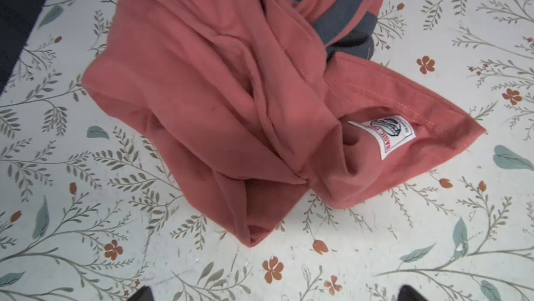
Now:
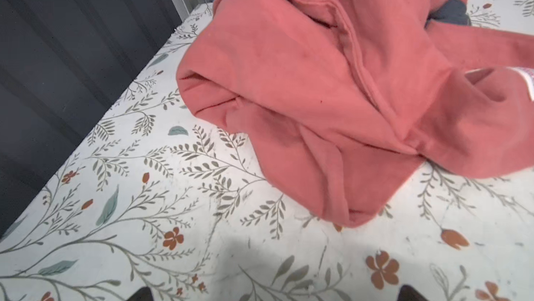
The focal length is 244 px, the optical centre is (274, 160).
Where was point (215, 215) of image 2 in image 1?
[147, 229]
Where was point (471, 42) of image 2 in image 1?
[366, 75]
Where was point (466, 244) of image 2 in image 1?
[327, 250]
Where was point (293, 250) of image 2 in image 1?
[212, 258]
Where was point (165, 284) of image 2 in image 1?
[113, 288]
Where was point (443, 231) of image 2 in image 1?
[314, 241]
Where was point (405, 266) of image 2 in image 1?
[287, 267]
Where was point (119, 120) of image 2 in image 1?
[22, 110]
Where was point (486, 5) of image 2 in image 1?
[399, 6]
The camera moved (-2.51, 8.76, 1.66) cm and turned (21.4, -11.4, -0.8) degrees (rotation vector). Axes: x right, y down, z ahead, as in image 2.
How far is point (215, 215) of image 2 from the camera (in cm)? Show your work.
In image 1: (147, 229)
Lens distortion: small
Corrected for the turn = (147, 229) rotated by (-21.4, 11.4, 0.8) degrees = (185, 331)
Shift in y = 331 - 215 = 116 px
Pixels from centre = 331 - 160 = 171 px
Depth = (focal length × move down - pixels from centre × move ahead) / shift = (244 × 8.76 - 171 × 1.66) / 116 = (2137.44 - 283.86) / 116 = 1853.58 / 116 = 16.0 cm
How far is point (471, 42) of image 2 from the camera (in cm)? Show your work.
In image 1: (366, 75)
Lens distortion: small, but non-square pixels can throw off triangulation
Depth by eye ≈ 17.1 cm
